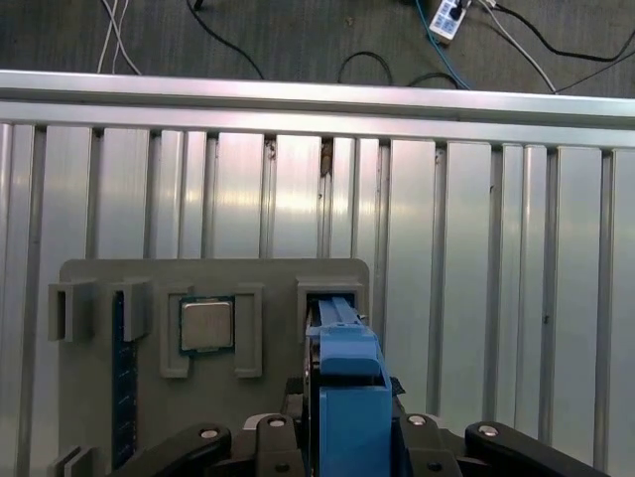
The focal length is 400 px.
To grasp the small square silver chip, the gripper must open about 32 millimetres.
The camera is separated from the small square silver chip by 253 millimetres.
